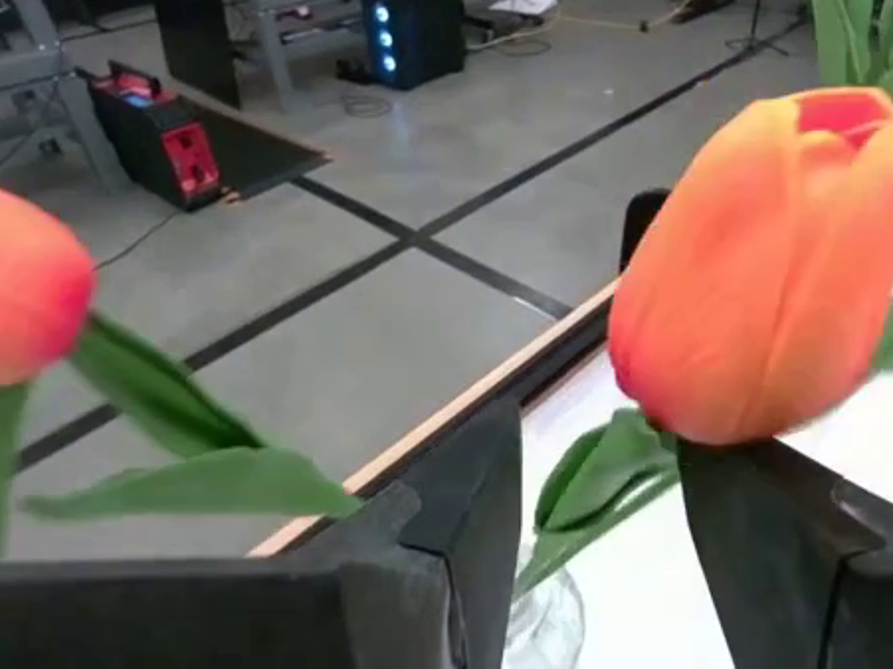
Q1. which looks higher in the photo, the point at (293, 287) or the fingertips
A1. The point at (293, 287) is higher in the photo.

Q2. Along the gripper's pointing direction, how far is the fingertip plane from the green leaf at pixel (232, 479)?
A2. For the fingertips to be even with the green leaf at pixel (232, 479), the arm must advance 27 mm.

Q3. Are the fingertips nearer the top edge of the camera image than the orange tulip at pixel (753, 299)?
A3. No.

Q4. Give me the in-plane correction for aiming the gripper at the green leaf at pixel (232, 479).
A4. Centering the claw on the green leaf at pixel (232, 479) means moving it 80 mm to the left and 28 mm down.

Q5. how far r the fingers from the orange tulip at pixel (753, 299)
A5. The distance separating the orange tulip at pixel (753, 299) from the fingertips is 40 mm.

